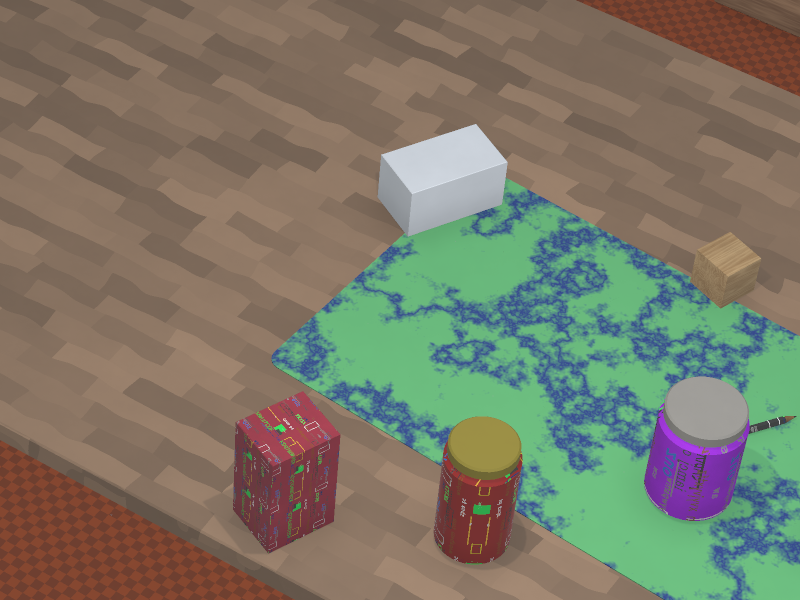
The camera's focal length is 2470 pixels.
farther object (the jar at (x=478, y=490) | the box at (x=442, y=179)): the box
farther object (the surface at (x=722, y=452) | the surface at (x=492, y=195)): the surface at (x=492, y=195)
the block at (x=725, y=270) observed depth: 2.62 metres
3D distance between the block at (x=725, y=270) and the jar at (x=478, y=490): 0.47 metres
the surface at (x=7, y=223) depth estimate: 2.67 metres
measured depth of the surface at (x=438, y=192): 2.67 metres
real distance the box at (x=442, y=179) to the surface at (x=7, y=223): 0.47 metres
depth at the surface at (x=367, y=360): 2.56 metres
